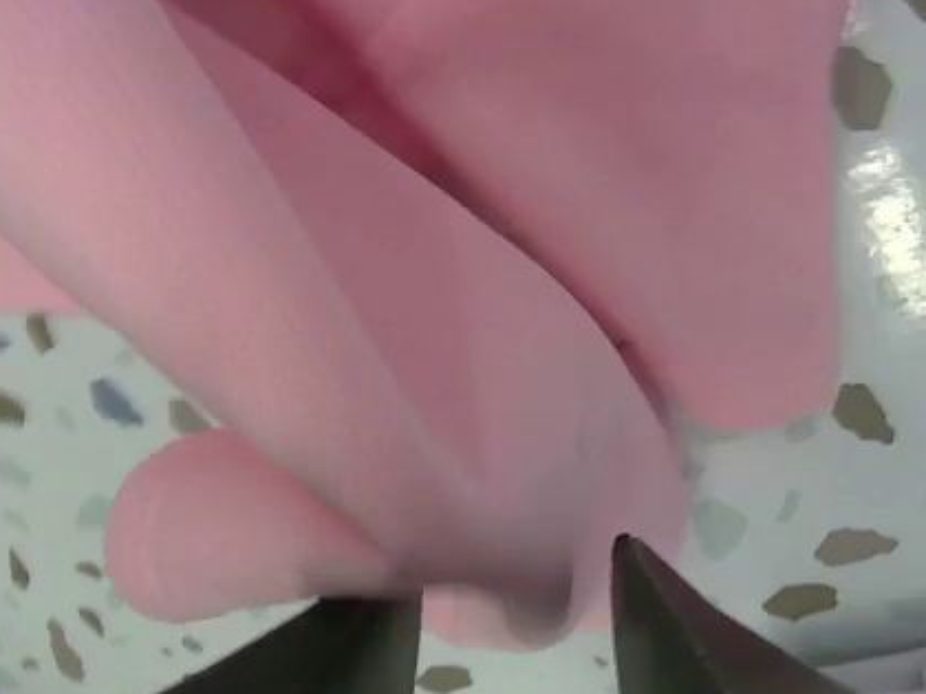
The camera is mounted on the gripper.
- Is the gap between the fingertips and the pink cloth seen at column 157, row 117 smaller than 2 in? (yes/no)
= no
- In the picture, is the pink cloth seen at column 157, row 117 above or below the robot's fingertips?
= above
